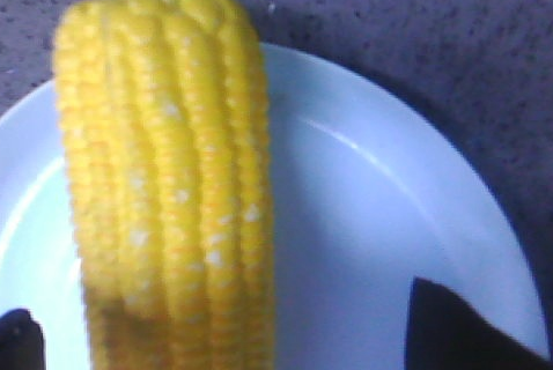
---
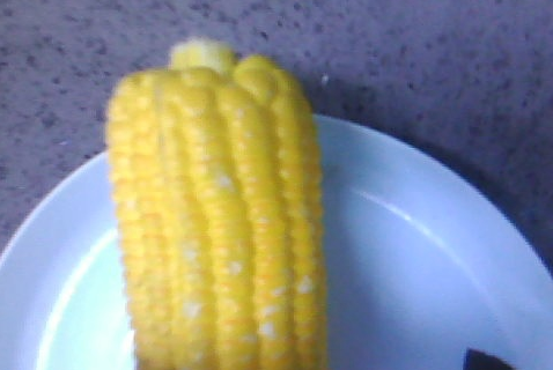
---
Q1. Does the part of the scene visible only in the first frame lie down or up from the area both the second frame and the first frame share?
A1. Down

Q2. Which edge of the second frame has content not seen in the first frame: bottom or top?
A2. Top

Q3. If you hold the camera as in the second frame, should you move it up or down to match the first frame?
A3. Down

